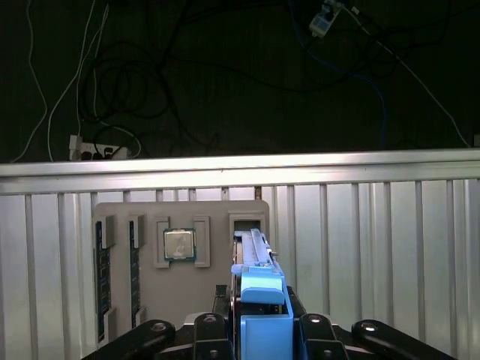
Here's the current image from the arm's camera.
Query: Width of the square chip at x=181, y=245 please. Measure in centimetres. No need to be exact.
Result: That'd be about 4 centimetres.
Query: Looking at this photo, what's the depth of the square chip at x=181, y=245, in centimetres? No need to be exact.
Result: It's roughly 34 centimetres from the lens.
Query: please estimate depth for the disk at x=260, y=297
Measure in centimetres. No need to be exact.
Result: Roughly 13 centimetres from the viewpoint.
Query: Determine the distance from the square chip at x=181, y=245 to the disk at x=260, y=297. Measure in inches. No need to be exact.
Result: It comes to 9 inches.
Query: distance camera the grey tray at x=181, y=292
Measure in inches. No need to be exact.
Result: Roughly 14 inches from the viewpoint.
